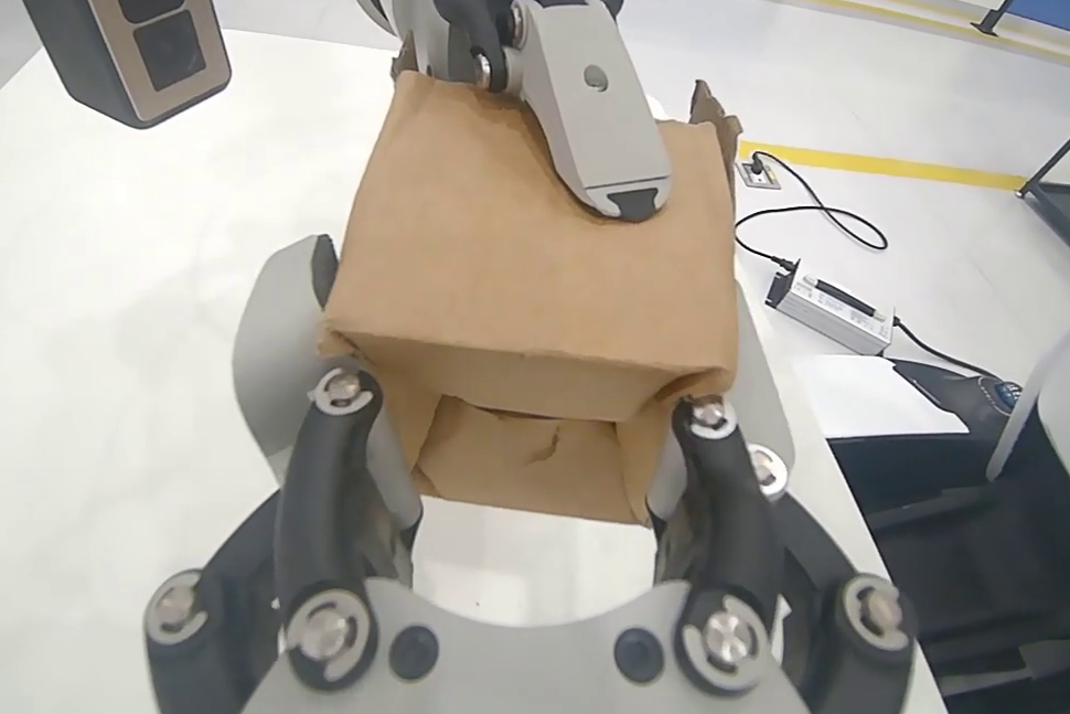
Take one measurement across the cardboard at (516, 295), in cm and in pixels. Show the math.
Actual size ≈ 7.3 cm
Edge pixels: (333, 285), (736, 309)
Size in pixels = √((736 − 333)² + (309 − 285)²) = 404 px
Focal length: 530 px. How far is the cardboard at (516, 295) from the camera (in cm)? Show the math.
Distance = focal length × actual size / size in pixels = 530 × 7.3 / 404 = 9.6 cm
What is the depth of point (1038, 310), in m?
1.48
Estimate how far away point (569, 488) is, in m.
0.13
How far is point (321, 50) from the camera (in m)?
0.51
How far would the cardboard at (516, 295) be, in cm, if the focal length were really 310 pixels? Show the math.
Distance = focal length × actual size / size in pixels = 310 × 7.3 / 404 = 5.6 cm
